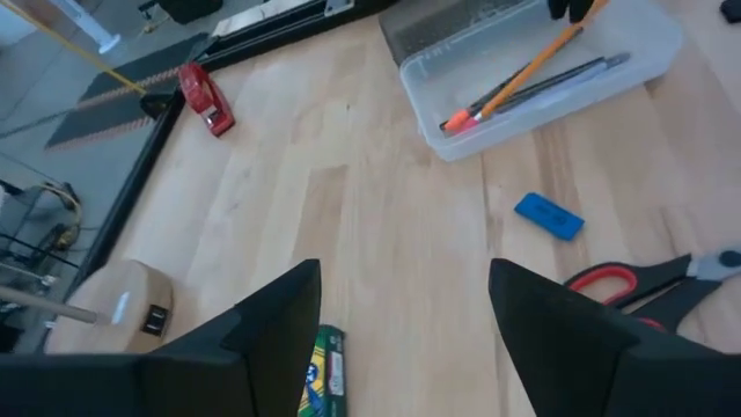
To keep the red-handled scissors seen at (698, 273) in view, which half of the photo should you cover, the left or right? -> left
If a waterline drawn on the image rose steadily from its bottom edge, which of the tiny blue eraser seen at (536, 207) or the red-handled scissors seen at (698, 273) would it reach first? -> the red-handled scissors
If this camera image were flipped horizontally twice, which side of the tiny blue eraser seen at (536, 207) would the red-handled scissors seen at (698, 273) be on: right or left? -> right
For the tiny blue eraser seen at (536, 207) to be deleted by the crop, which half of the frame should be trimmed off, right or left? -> right
